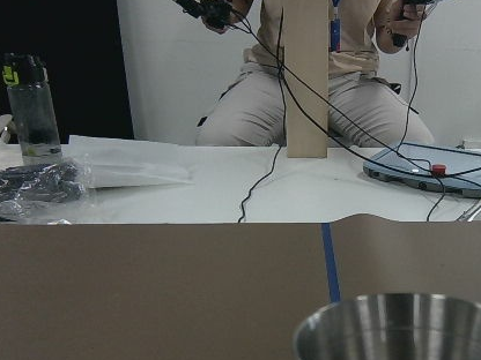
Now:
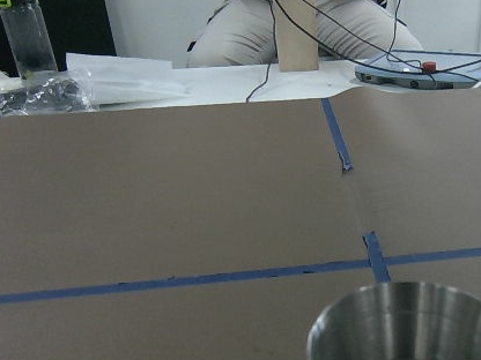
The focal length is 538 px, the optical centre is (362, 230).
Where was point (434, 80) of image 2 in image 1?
[442, 184]
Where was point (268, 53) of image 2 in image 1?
[278, 132]
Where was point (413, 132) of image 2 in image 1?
[415, 283]
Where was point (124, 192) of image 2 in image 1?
[89, 355]
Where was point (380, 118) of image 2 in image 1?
[382, 258]
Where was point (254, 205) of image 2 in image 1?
out of view
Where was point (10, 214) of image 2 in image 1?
out of view
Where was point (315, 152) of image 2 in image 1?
[306, 307]
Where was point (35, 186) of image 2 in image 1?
out of view
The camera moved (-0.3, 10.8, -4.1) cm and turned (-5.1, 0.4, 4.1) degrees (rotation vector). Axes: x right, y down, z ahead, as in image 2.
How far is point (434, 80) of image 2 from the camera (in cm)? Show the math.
Match in image 1: (442, 184)
Lens distortion: small
With the camera's turn undone = (442, 184) rotated by (5.1, -0.4, -4.1) degrees = (434, 130)
Disparity in y = 130 - 80 = 50 px
Pixels from centre = 130 - 230 = -100 px
Depth = (focal length * move down - pixels from centre * move ahead) / disparity = (538 * 10.8 - (-100) * (-4.1)) / 50 = (5810.4 - 410) / 50 = 5400.4 / 50 = 108.0 cm
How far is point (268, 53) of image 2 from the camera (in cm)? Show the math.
Match in image 1: (278, 132)
Lens distortion: small
With the camera's turn undone = (278, 132) rotated by (5.1, -0.4, -4.1) degrees = (264, 88)
Disparity in y = 88 - 53 = 35 px
Pixels from centre = 88 - 230 = -142 px
Depth = (focal length * move down - pixels from centre * move ahead) / disparity = (538 * 10.8 - (-142) * (-4.1)) / 35 = (5810.4 - 582.2) / 35 = 5228.2 / 35 = 149.4 cm
